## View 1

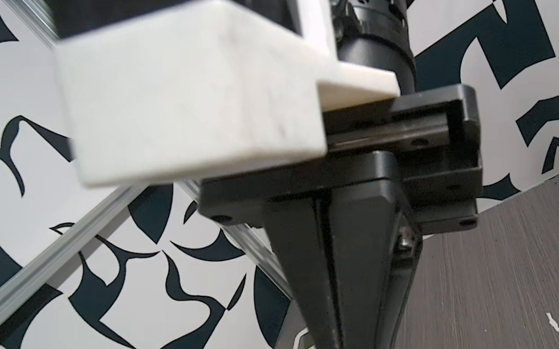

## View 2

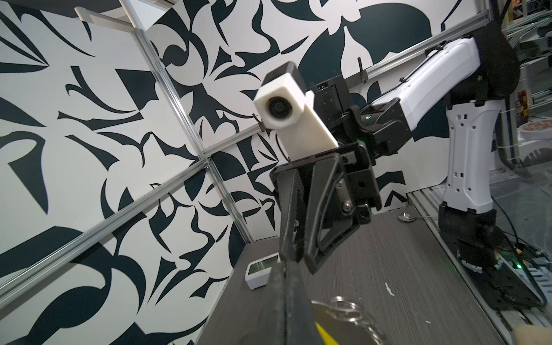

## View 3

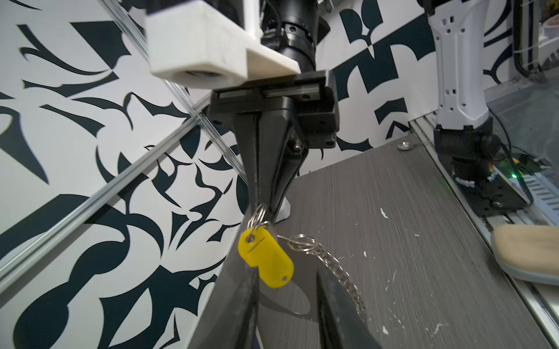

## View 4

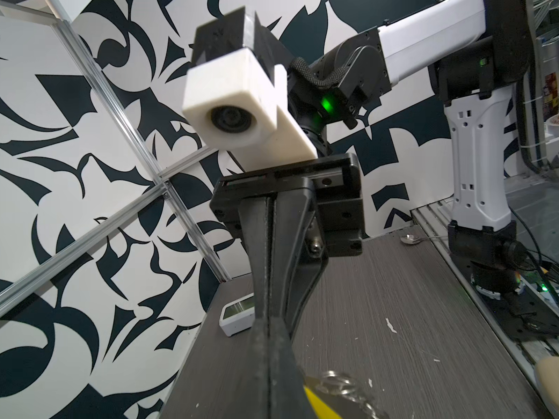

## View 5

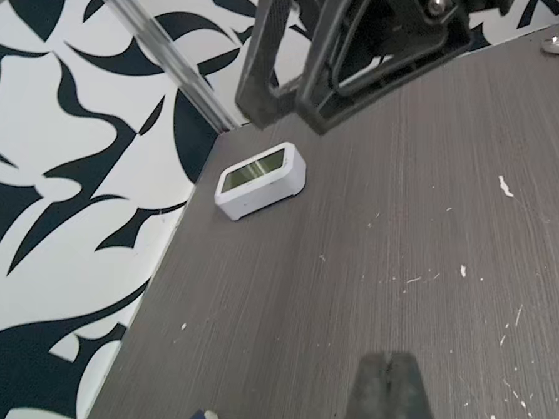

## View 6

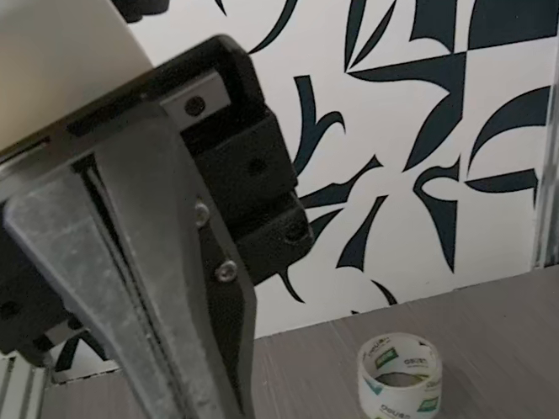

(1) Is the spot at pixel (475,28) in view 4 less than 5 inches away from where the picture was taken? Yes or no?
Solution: No.
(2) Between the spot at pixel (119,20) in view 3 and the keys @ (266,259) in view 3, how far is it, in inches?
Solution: The distance of the keys @ (266,259) in view 3 from the spot at pixel (119,20) in view 3 is about 37.3 inches.
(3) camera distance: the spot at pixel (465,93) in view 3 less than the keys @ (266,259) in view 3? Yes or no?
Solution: No.
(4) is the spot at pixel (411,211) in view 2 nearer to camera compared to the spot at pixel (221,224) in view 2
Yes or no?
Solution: Yes.
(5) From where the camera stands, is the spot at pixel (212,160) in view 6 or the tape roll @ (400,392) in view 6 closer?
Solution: Between the spot at pixel (212,160) in view 6 and the tape roll @ (400,392) in view 6, the one that comes first in depth is the spot at pixel (212,160) in view 6.
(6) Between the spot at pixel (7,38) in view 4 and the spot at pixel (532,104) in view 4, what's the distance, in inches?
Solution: The real-world distance between the spot at pixel (7,38) in view 4 and the spot at pixel (532,104) in view 4 is approximately 49.5 inches.
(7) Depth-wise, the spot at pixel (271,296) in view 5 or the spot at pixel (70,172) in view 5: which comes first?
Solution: Of the spot at pixel (271,296) in view 5 and the spot at pixel (70,172) in view 5, the one in front from the camera's view is the spot at pixel (271,296) in view 5.
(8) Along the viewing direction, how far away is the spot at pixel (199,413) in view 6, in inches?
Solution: The spot at pixel (199,413) in view 6 is at a depth of 4.1 inches.
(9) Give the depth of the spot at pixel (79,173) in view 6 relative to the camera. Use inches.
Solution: The spot at pixel (79,173) in view 6 has a depth from the camera of 5.2 inches.
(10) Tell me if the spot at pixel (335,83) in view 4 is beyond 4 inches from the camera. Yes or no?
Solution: Yes.
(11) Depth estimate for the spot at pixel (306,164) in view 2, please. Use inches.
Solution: The camera is separated from the spot at pixel (306,164) in view 2 by 7.0 inches.
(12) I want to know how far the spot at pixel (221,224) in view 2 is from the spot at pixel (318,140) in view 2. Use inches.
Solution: A string stretched from the spot at pixel (221,224) in view 2 to the spot at pixel (318,140) in view 2 would measure 31.4 inches.
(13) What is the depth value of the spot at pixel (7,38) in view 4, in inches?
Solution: The photo places the spot at pixel (7,38) in view 4 at a depth of 20.1 inches.
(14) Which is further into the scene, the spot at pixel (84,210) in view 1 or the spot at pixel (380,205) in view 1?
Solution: Of the spot at pixel (84,210) in view 1 and the spot at pixel (380,205) in view 1, the more remote from the camera is the spot at pixel (84,210) in view 1.
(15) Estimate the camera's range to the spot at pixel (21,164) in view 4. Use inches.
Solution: The distance from the camera to the spot at pixel (21,164) in view 4 is 18.8 inches.
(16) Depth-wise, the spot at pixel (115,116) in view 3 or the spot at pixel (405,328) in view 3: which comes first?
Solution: For the spot at pixel (115,116) in view 3 versus the spot at pixel (405,328) in view 3, closer to the camera is the spot at pixel (405,328) in view 3.
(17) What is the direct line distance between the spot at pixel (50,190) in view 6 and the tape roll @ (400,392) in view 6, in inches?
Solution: Taking depth into account, the spot at pixel (50,190) in view 6 and the tape roll @ (400,392) in view 6 are 19.6 inches apart.
